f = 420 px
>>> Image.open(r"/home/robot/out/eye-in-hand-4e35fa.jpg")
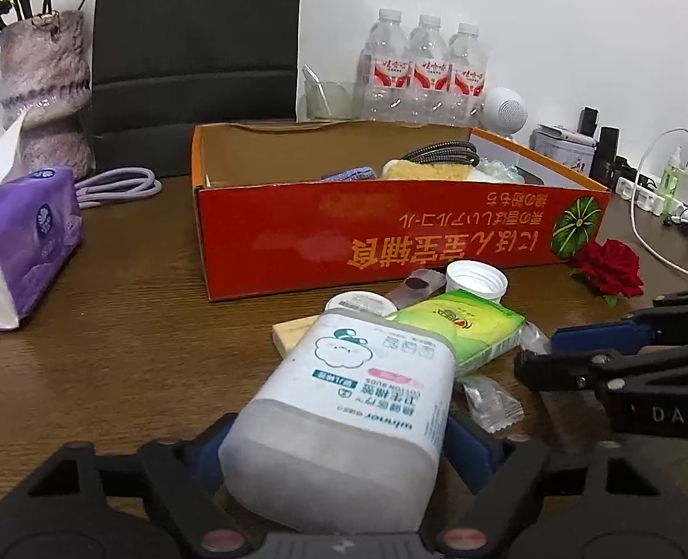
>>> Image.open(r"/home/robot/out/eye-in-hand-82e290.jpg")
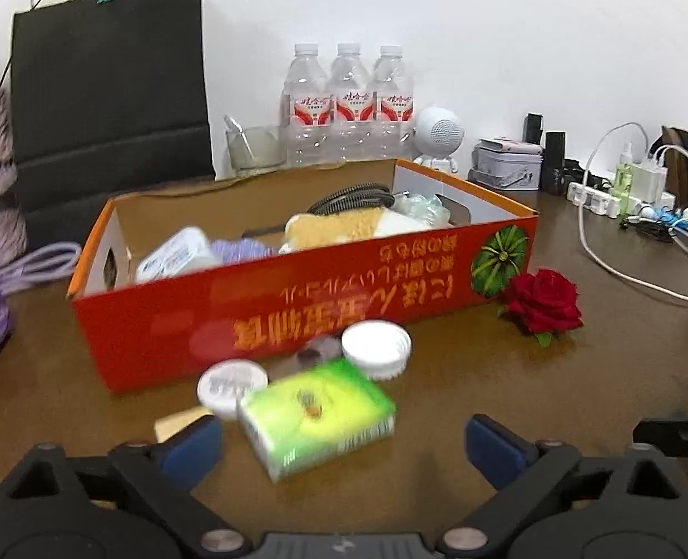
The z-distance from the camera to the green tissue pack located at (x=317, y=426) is 18 centimeters.
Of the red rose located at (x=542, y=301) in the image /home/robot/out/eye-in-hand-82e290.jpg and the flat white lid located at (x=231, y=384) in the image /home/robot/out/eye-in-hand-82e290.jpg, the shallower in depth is the flat white lid.
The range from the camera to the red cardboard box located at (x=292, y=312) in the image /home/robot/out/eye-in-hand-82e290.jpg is 24 centimeters.
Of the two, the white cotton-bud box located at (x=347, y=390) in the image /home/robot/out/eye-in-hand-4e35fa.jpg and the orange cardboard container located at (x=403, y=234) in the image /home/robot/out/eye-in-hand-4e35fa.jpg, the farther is the orange cardboard container.
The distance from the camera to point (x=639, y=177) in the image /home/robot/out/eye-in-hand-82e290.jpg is 56 centimeters.
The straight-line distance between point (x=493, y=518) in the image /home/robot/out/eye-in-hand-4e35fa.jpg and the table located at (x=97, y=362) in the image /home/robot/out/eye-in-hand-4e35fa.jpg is 20 centimeters.
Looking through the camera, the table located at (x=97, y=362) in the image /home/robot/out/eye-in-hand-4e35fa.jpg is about 19 centimeters away.
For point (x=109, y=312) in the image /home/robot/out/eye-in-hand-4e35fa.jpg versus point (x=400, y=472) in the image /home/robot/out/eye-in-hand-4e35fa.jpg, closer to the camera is point (x=400, y=472) in the image /home/robot/out/eye-in-hand-4e35fa.jpg.
